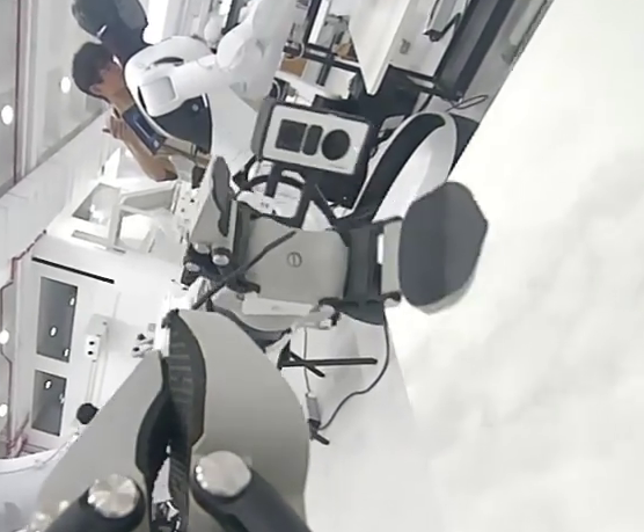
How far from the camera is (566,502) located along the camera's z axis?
0.299m

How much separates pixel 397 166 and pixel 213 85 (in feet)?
2.226

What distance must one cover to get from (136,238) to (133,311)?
0.807 metres

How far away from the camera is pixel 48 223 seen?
5.466 metres

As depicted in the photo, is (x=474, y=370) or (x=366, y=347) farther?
(x=366, y=347)

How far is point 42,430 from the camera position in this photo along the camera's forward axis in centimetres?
526.4

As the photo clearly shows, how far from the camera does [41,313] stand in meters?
5.182

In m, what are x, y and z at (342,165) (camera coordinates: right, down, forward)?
(0.009, -0.059, 0.349)

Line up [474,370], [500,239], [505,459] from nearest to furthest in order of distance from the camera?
[505,459]
[474,370]
[500,239]

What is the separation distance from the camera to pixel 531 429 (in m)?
0.345

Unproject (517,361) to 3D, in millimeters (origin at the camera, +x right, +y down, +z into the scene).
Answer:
(123, 66, 383)

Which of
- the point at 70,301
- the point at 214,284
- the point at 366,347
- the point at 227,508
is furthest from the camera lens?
the point at 70,301

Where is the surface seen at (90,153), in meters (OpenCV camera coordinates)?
(-2.614, -1.308, 5.818)

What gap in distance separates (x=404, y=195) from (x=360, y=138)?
139.2cm

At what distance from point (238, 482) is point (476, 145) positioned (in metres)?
0.528

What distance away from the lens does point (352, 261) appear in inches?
11.60

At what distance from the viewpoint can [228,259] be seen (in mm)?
262

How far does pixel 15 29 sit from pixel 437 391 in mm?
5916

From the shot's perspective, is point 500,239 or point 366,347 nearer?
point 500,239

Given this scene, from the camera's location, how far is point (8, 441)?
5.180 m

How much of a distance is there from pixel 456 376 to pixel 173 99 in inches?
55.69

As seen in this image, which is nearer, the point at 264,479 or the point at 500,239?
the point at 264,479

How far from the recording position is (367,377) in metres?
2.460
